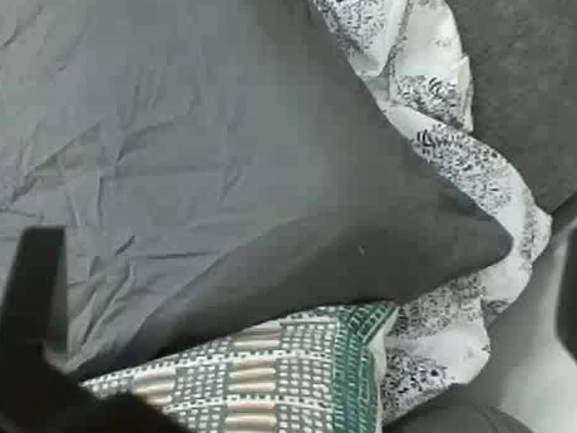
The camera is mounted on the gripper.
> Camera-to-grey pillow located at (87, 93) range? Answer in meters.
Approximately 0.578 m.
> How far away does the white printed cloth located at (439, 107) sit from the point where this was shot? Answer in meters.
Its depth is about 0.692 m.
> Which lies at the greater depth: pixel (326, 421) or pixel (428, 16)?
Pixel (428, 16), I'd say.
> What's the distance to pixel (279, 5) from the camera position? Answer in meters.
Somewhere near 0.551 m.
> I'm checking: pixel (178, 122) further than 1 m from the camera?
no
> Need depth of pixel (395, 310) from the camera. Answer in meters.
The camera is 0.629 m from pixel (395, 310).
